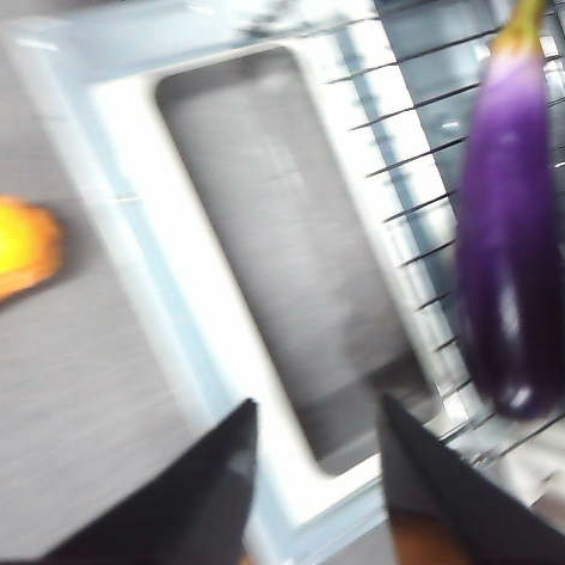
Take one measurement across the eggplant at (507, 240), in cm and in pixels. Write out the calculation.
Physical span ≈ 18.5 cm
Edge pixels: (497, 36), (517, 418)
Span in the image = √((517 - 497)² + (418 - 36)²) = 383 px
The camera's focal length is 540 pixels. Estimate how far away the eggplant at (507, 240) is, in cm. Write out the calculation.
Distance from the camera = focal length · physical span / span in the image = 540 · 18.5 / 383 = 26.1 cm
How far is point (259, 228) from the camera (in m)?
0.31
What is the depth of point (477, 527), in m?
0.07
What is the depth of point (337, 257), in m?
0.33
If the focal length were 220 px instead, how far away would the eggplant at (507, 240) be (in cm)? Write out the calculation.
Distance from the camera = focal length · physical span / span in the image = 220 · 18.5 / 383 = 10.6 cm
